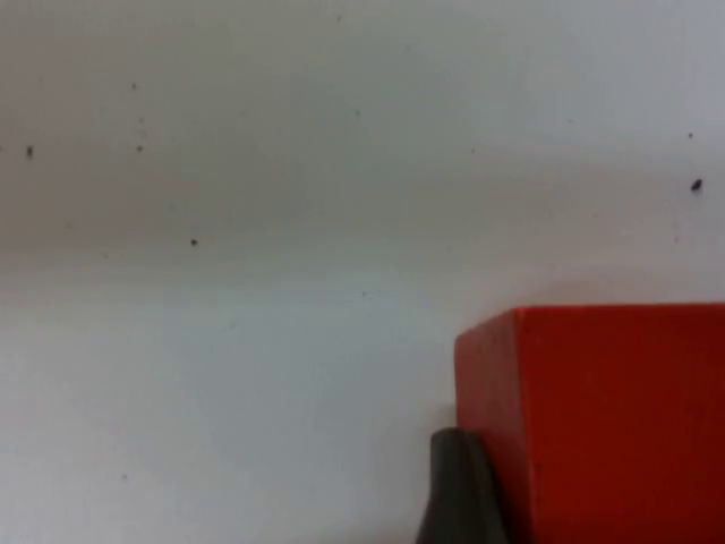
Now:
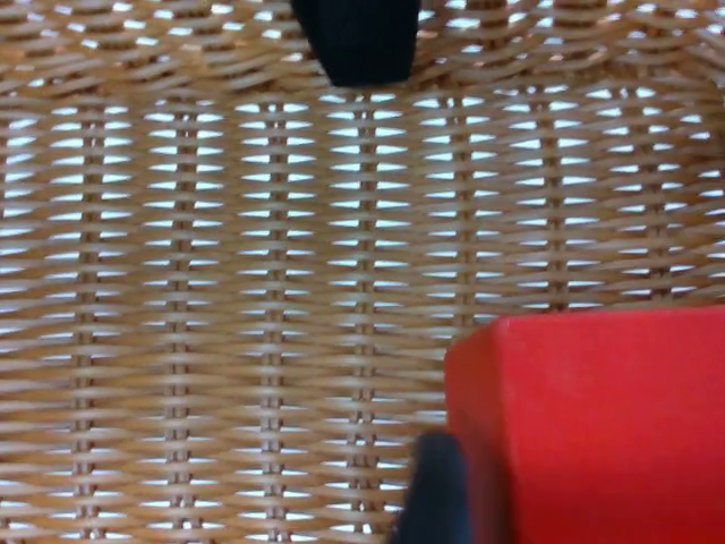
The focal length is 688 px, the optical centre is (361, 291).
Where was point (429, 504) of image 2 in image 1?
on the gripper
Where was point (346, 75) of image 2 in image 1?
moved
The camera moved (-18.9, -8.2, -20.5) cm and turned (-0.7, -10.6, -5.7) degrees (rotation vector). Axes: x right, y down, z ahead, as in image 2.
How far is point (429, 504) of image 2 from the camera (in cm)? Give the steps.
Same point in image 1: it moves with the camera, so can't triangulate
Depth by eye ≈ 8.8 cm
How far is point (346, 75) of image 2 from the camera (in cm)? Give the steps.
Same point in image 1: it moved, so can't triangulate
Depth by eye ≈ 17.7 cm
